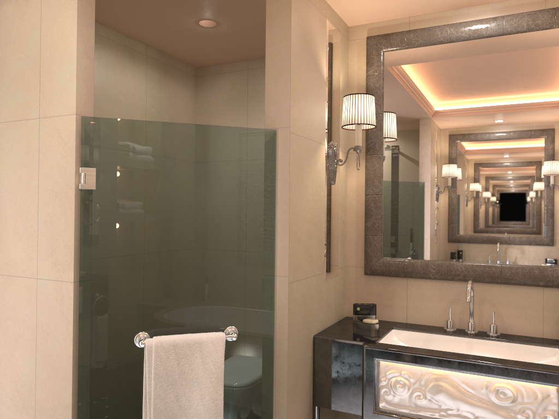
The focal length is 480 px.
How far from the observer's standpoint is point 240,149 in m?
5.27

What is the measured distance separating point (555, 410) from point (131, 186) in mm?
4331

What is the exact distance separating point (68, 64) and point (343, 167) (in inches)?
57.4

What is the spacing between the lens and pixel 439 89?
251 centimetres

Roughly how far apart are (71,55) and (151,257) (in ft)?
11.1

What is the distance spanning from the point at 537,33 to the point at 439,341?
156cm

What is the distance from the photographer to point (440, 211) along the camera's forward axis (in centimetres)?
250

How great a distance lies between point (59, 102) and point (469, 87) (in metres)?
1.91

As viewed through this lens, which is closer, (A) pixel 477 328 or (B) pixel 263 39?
(A) pixel 477 328

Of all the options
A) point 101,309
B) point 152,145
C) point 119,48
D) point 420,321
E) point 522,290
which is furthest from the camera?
point 152,145

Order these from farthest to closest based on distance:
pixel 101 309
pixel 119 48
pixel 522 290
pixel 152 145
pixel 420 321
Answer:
pixel 152 145, pixel 101 309, pixel 119 48, pixel 420 321, pixel 522 290

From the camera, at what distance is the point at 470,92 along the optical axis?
244 centimetres

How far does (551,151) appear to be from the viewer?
2.28 m

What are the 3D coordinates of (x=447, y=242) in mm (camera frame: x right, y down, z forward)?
(863, 169, 2482)

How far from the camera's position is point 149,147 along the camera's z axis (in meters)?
5.28

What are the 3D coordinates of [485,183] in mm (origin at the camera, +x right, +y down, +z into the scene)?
(1021, -132, 2406)

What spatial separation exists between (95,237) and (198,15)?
119 inches

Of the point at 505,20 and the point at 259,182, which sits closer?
the point at 505,20

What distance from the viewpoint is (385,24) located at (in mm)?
2657

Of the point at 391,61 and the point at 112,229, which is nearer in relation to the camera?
the point at 391,61

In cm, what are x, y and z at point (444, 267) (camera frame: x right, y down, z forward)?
(84, 29, 247)

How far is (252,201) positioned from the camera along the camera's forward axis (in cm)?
508

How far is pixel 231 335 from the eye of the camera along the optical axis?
6.37ft
